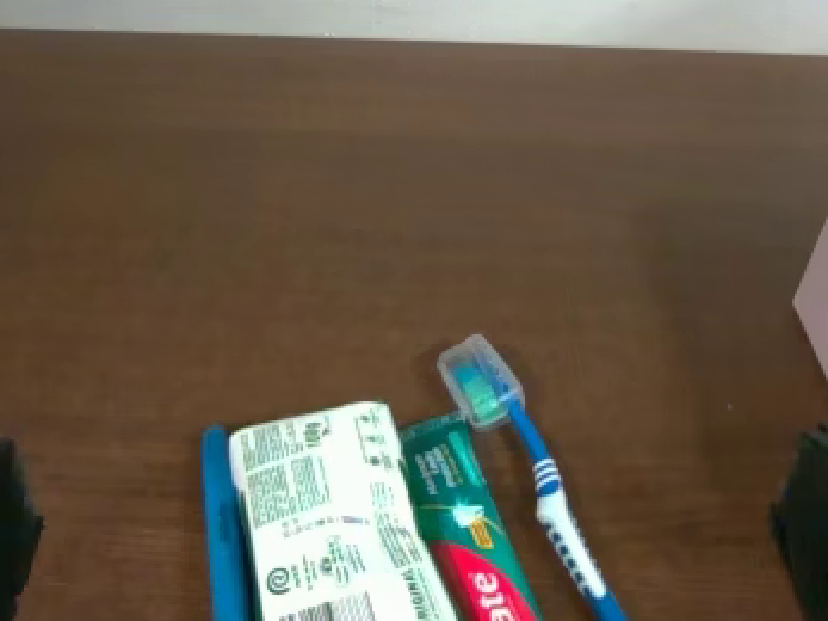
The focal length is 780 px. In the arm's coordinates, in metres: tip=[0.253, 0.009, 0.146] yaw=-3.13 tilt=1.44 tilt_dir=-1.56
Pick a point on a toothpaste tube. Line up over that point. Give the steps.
Toothpaste tube: at (461, 526)
Spot straight below the gripper: below the image
Error right in the image ≈ 0.019 m
Error up in the image ≈ 0.088 m
Image right, in the arm's axes = (cos(yaw), sin(yaw)) = (cos(-3.13), sin(-3.13)) = (-1.000, -0.012)
Image up, in the arm's axes = (-sin(yaw), cos(yaw)) = (0.012, -1.000)
Move = error right × image right + error up × image up = 0.019 × (-1.000, -0.012) + 0.088 × (0.012, -1.000) = (-0.018, -0.088) m
Goal = tip + move = (0.253, 0.009) + (-0.018, -0.088) = (0.235, -0.079) m
Distance to move = √((-0.018)² + (-0.088)²) = 0.090 m
Lined up before the move (within 0.02 m)? 0.090 ≥ 0.02, so no
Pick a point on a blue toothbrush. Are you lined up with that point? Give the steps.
Blue toothbrush: at (476, 376)
Spot straight below the gripper: below the image
Error right in the image ≈ 0.028 m
Error up in the image ≈ 0.155 m
Image right, in the arm's axes = (cos(yaw), sin(yaw)) = (cos(-3.13), sin(-3.13)) = (-1.000, -0.012)
Image up, in the arm's axes = (-sin(yaw), cos(yaw)) = (0.012, -1.000)
Move = error right × image right + error up × image up = 0.028 × (-1.000, -0.012) + 0.155 × (0.012, -1.000) = (-0.026, -0.155) m
Goal = tip + move = (0.253, 0.009) + (-0.026, -0.155) = (0.227, -0.146) m
Distance to move = √((-0.026)² + (-0.155)²) = 0.157 m
Lined up (within 0.02 m)? 0.157 ≥ 0.02, so no
